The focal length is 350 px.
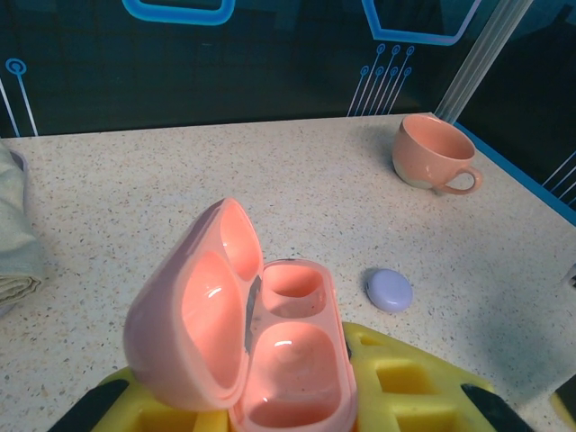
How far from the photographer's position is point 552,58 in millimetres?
622

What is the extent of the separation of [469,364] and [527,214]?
0.346m

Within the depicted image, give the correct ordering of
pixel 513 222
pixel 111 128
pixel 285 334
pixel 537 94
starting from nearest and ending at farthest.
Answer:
pixel 285 334
pixel 111 128
pixel 513 222
pixel 537 94

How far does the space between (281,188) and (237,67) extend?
0.617 ft

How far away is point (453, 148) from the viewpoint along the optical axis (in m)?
0.548

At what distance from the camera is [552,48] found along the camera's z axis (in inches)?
24.39

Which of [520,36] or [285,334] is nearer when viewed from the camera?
[285,334]

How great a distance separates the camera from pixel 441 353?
0.348 metres

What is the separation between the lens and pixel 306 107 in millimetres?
612

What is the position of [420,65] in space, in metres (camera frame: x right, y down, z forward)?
(0.257, -0.291, 0.673)

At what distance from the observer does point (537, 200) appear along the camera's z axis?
61.3cm

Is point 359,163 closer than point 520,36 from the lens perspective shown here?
Yes

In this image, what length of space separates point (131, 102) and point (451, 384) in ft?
1.626

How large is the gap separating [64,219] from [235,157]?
0.740 ft

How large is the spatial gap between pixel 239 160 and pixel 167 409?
446 mm

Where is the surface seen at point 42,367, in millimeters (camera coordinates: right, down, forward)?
(-182, 113, 258)

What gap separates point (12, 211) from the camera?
30.1 cm

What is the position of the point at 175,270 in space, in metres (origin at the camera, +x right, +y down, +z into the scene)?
(-0.019, 0.010, 0.061)

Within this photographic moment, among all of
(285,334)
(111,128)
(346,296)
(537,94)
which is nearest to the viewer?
(285,334)

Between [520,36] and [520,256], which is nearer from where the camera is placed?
[520,256]

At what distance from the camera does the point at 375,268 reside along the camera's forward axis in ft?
1.336

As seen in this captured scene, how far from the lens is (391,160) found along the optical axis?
1.931ft

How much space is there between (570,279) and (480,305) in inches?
4.64
